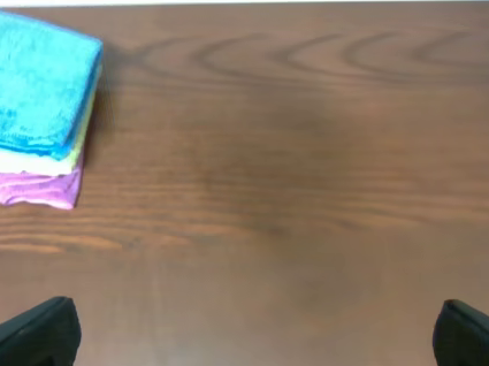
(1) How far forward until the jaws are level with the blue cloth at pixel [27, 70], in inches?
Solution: approx. 12.1in
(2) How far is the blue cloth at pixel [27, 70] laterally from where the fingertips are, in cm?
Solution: 22.5cm to the left
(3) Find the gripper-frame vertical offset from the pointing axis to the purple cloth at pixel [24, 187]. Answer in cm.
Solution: 9.9cm down
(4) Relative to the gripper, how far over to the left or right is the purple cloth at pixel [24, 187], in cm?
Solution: 23.8cm to the left
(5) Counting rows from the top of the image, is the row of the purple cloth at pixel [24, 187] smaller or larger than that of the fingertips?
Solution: smaller
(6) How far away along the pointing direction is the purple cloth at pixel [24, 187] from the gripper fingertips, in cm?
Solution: approx. 27.5cm
